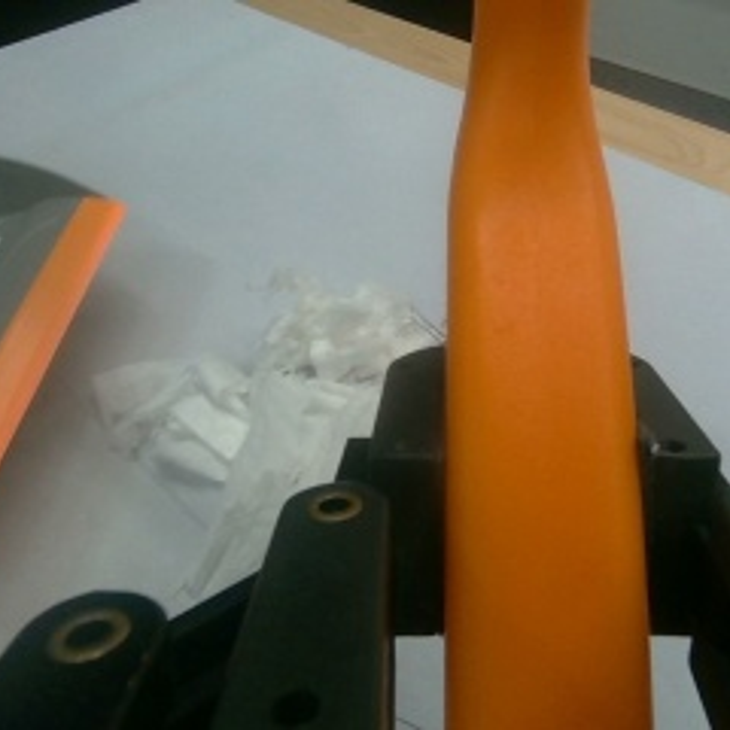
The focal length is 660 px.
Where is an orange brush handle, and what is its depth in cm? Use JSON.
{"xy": [549, 603], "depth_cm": 7.0}
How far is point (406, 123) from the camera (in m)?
0.404
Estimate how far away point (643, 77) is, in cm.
173.8
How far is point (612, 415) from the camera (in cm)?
7.9
